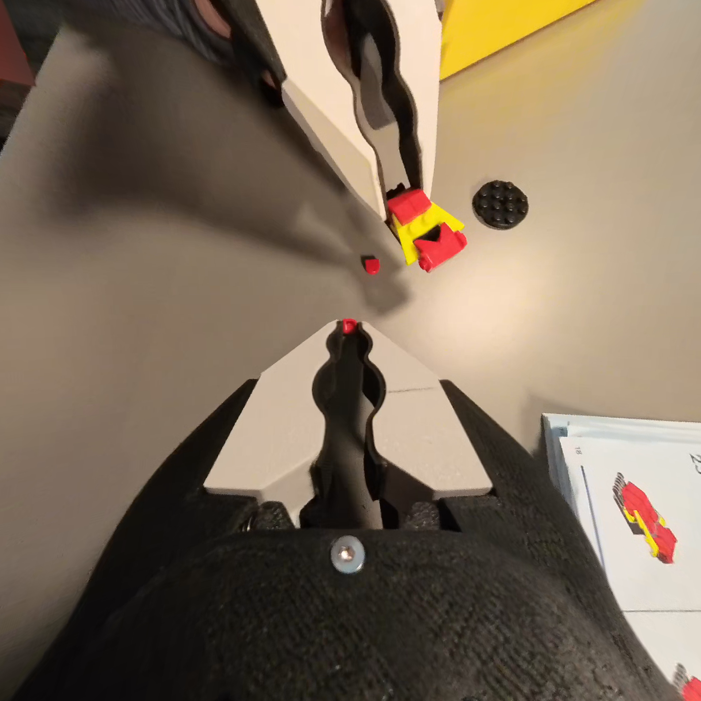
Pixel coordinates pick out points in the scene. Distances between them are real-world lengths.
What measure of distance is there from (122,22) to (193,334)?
235mm

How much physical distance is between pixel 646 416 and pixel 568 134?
18.6 centimetres

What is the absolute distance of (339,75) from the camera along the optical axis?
0.371 ft

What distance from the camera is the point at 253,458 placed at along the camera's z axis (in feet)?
0.233

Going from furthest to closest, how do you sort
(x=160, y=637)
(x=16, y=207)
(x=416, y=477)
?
1. (x=16, y=207)
2. (x=416, y=477)
3. (x=160, y=637)

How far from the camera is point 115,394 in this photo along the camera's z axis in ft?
0.463

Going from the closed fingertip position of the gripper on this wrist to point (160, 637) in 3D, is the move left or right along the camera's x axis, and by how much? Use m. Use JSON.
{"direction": "left", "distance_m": 0.026}

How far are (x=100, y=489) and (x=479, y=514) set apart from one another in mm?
157

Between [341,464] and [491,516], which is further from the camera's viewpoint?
[341,464]

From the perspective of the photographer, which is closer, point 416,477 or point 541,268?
point 416,477

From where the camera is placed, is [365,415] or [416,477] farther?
[365,415]

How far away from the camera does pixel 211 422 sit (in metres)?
0.081

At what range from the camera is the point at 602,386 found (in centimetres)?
15.6

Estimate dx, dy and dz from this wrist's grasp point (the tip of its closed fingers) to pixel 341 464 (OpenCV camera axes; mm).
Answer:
(-4, 67, -14)

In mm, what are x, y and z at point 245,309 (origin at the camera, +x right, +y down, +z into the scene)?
(-55, -22, 156)

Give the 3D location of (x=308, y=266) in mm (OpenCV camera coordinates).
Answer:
(-24, -47, 164)

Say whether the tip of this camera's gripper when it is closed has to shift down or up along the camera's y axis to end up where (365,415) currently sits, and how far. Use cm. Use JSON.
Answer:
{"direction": "down", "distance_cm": 4.6}

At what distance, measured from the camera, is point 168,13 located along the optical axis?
18.5 centimetres

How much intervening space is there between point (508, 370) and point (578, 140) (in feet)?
0.568

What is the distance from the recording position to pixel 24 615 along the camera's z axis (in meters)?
0.117

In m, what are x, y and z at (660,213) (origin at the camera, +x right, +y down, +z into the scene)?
(0.196, -0.087, 0.186)

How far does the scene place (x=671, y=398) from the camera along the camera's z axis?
156mm

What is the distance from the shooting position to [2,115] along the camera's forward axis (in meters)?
0.982

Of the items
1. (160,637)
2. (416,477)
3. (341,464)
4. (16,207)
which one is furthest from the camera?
(16,207)

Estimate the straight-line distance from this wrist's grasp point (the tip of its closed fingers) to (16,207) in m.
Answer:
0.196

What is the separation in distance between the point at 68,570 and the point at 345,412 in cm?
13.2

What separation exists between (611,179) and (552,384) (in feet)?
0.486
